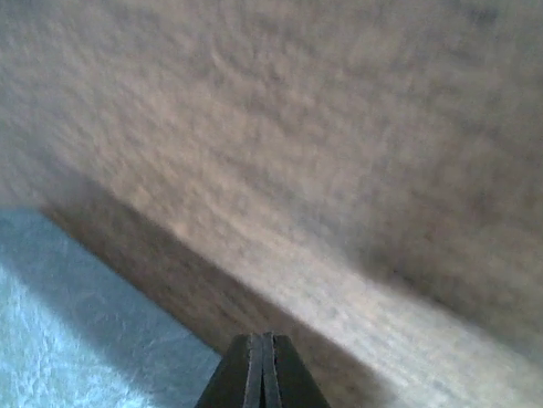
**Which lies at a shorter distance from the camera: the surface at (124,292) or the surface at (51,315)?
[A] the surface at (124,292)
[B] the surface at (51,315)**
[B] the surface at (51,315)

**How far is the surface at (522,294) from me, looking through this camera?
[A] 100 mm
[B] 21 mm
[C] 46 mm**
[A] 100 mm

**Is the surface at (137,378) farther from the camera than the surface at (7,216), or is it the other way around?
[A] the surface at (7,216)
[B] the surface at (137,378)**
[A] the surface at (7,216)

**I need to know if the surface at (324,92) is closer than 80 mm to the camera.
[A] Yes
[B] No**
[B] No

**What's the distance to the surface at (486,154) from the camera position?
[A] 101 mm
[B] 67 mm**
[A] 101 mm

